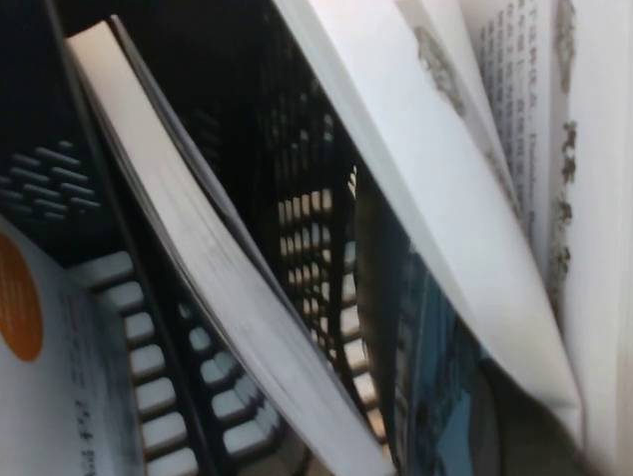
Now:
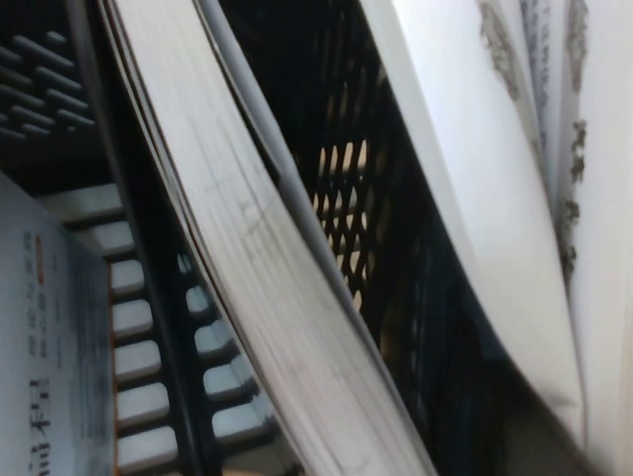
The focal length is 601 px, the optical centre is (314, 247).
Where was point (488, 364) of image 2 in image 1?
on the gripper
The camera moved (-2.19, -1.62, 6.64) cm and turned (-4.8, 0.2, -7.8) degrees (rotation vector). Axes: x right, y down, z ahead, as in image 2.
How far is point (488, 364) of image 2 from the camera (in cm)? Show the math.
Same point in image 1: it moves with the camera, so can't triangulate
Depth ≈ 10.8 cm
